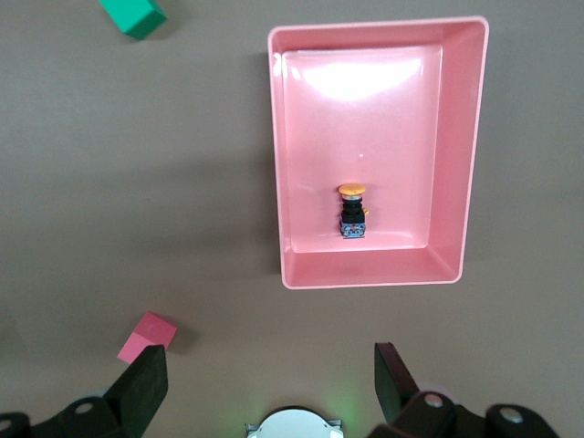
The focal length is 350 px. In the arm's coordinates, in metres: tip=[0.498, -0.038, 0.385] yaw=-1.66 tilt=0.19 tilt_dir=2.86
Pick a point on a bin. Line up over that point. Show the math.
Bin: at (278, 182)
Going straight down, the gripper lands at: (293, 182)
Error right in the picture: about -0.015 m
Error up in the picture: about 0.020 m
Picture right, in the arm's axes = (cos(yaw), sin(yaw)) = (cos(-1.66), sin(-1.66)) = (-0.089, -0.996)
Picture up, in the arm's axes = (-sin(yaw), cos(yaw)) = (0.996, -0.089)
Move = error right * picture right + error up * picture up = -0.015 * (-0.089, -0.996) + 0.020 * (0.996, -0.089) = (0.021, 0.013) m
Goal = tip + move = (0.498, -0.038) + (0.021, 0.013) = (0.519, -0.025) m
Distance to move = sqrt(0.021^2 + 0.013^2) = 0.025 m
Already lined up (within 0.02 m)? 0.025 >= 0.02, so no
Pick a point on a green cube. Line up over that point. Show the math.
Green cube: at (134, 15)
Going straight down, the gripper lands at: (293, 182)
Error right in the picture: about -0.188 m
Error up in the picture: about 0.218 m
Picture right, in the arm's axes = (cos(yaw), sin(yaw)) = (cos(-1.66), sin(-1.66)) = (-0.089, -0.996)
Picture up, in the arm's axes = (-sin(yaw), cos(yaw)) = (0.996, -0.089)
Move = error right * picture right + error up * picture up = -0.188 * (-0.089, -0.996) + 0.218 * (0.996, -0.089) = (0.234, 0.168) m
Goal = tip + move = (0.498, -0.038) + (0.234, 0.168) = (0.732, 0.130) m
Distance to move = sqrt(0.234^2 + 0.168^2) = 0.288 m
Already lined up (within 0.02 m)? 0.288 >= 0.02, so no
